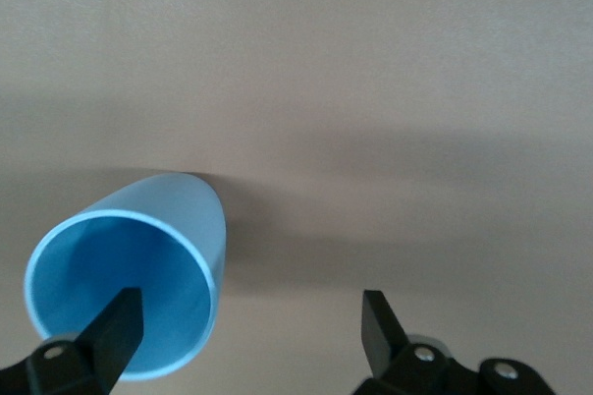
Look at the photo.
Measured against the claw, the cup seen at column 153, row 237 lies left.
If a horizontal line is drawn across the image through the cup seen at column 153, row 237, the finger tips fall below it.
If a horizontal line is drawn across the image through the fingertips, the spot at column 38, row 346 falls below it.
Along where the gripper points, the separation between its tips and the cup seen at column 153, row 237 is 0.089 m.
